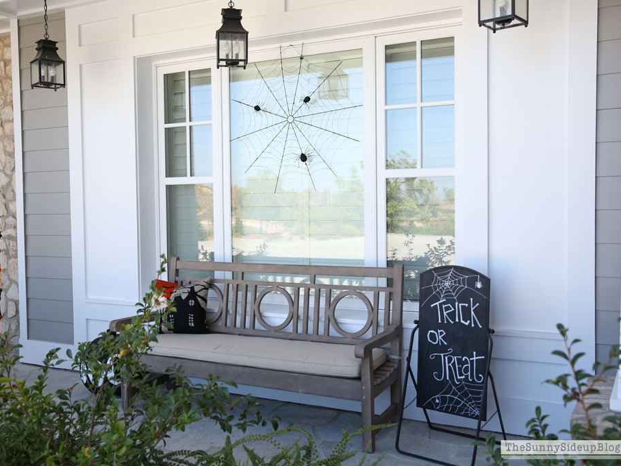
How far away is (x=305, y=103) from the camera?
12.1 feet

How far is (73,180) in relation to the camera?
4232 mm

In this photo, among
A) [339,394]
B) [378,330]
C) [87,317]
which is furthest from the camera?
[87,317]

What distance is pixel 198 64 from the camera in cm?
398

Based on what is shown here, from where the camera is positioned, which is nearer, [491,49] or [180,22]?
[491,49]

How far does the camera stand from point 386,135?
135 inches

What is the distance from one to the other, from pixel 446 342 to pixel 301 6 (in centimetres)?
215

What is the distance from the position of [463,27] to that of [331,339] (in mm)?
1885

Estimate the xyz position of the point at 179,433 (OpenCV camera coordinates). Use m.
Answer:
(-0.73, 1.11, 3.16)

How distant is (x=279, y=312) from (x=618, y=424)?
295 centimetres

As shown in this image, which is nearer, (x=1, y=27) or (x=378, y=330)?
(x=378, y=330)

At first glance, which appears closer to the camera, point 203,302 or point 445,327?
point 445,327

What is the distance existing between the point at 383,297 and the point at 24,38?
3.40 metres

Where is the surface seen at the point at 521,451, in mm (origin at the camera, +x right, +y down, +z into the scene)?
(680, 704, 1859)

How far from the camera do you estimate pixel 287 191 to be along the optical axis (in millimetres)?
3772

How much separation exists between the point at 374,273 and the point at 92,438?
6.77 feet

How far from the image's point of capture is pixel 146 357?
3.46 meters

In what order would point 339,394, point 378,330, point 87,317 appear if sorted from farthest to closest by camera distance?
point 87,317
point 378,330
point 339,394

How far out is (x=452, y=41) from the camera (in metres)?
3.25

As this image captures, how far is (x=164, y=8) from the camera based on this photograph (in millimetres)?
3871

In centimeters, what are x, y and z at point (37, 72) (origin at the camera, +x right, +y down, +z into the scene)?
(-186, -109, 390)

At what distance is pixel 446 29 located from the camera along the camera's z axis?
324 centimetres

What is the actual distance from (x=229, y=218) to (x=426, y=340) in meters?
1.62
